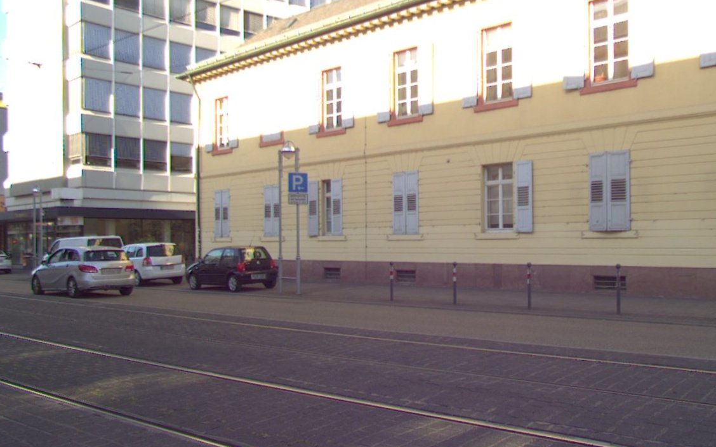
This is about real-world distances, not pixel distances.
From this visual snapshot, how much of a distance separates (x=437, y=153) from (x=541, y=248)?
466cm

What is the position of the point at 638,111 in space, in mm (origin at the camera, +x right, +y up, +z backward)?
(7100, 2759, -15543)

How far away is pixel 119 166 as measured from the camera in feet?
147

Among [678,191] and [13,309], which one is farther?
[13,309]

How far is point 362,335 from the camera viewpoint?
1001 cm

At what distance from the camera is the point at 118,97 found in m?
40.6

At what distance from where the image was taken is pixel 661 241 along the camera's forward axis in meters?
15.1

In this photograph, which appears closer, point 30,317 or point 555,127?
point 30,317

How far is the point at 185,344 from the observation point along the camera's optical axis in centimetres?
924

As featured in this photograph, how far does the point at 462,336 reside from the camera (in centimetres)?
1013

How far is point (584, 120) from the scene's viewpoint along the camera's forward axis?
54.3ft

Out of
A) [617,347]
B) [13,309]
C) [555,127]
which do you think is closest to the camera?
[617,347]

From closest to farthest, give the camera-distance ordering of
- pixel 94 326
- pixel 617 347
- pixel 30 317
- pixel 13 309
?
pixel 617 347 → pixel 94 326 → pixel 30 317 → pixel 13 309

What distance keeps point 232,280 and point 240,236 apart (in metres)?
6.74

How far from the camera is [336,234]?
23.1m

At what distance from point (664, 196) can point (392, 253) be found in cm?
908

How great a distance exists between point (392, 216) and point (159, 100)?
26331mm

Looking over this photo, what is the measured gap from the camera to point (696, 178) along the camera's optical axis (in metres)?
14.6

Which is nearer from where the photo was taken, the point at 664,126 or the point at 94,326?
the point at 94,326

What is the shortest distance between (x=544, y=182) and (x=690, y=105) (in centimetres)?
423

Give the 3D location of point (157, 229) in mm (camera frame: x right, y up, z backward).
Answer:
(-14868, -454, -48730)

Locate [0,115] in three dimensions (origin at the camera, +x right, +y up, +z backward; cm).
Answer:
(-2905, 854, -5469)

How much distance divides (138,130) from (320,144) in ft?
70.4
